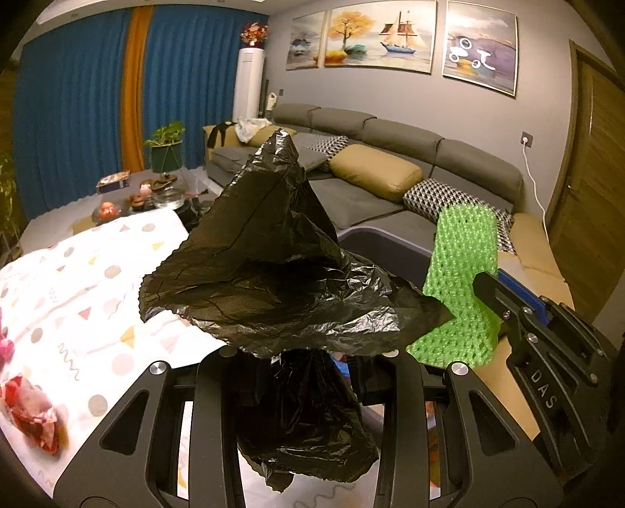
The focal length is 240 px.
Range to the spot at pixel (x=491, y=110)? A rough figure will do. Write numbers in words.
One hundred eight centimetres.
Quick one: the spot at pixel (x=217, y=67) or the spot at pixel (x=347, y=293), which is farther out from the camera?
The spot at pixel (x=217, y=67).
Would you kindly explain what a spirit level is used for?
A spirit level is used to check whether a surface is perfectly horizontal or vertical.
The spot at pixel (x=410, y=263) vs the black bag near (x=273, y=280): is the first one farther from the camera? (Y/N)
Y.
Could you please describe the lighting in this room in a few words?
Bright and indoor, strongest at left
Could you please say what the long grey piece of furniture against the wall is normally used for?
It is a sofa, normally used for sitting or lounging on.
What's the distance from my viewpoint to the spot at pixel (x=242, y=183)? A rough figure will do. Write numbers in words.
Six centimetres.
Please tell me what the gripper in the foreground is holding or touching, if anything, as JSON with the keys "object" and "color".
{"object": "plastic bag", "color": "black"}
